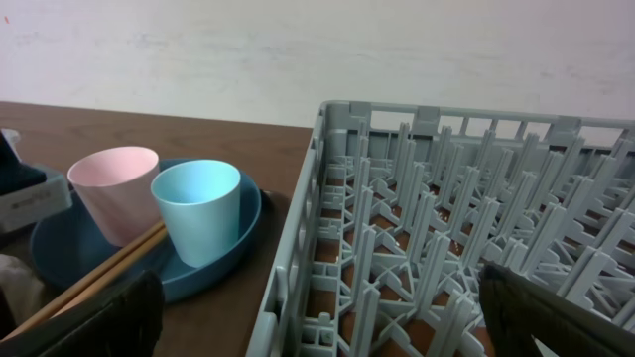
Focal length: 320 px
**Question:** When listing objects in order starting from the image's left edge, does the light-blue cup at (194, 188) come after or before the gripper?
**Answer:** before

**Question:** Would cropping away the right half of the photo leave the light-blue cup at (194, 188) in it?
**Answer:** yes

